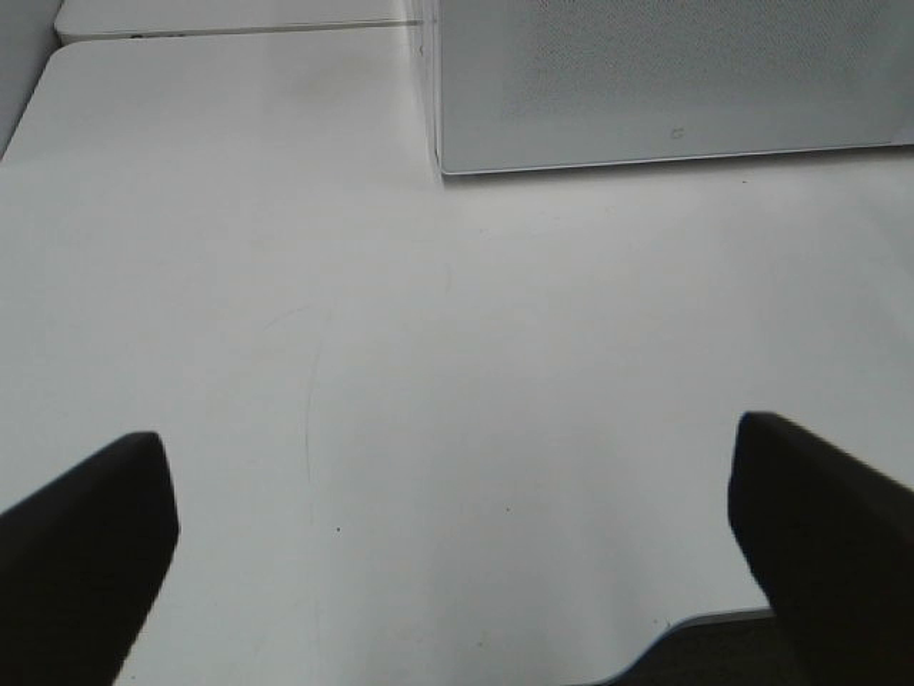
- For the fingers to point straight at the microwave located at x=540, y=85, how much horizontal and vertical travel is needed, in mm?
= right 65, up 46
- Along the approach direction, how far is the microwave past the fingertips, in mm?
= 405
